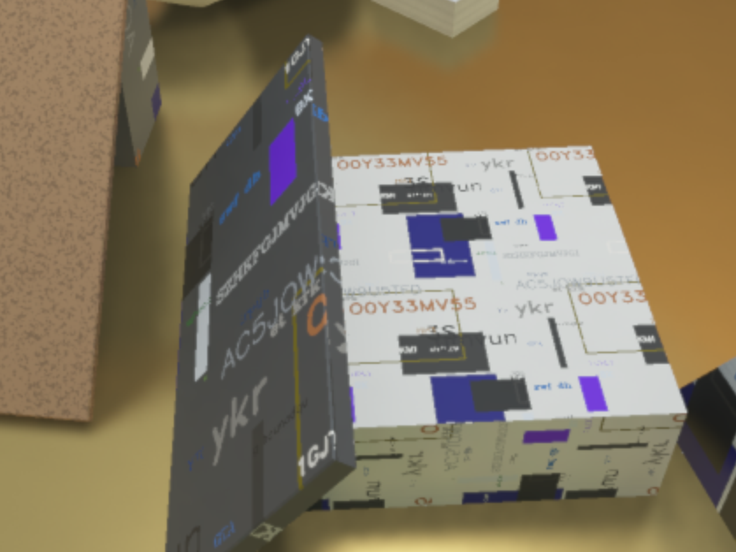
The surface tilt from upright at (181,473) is 36 deg.
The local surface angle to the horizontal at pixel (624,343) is 0 deg.
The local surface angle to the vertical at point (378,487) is 0 deg.
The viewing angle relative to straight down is 46 deg.
